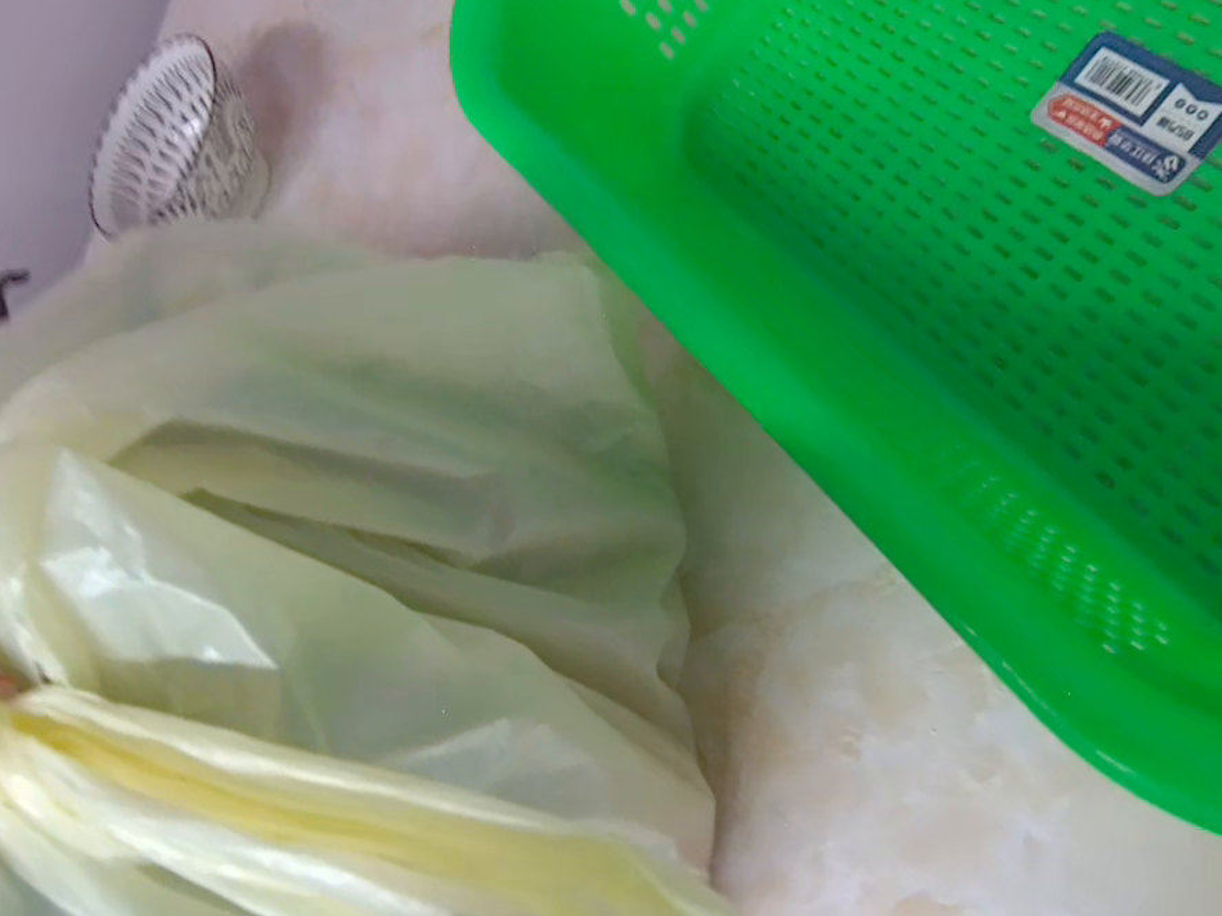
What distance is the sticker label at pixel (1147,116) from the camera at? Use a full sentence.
In camera coordinates, the sticker label at pixel (1147,116) has a depth of 290mm.
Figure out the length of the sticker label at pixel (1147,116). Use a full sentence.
Along its longest axis, the sticker label at pixel (1147,116) measures 52mm.
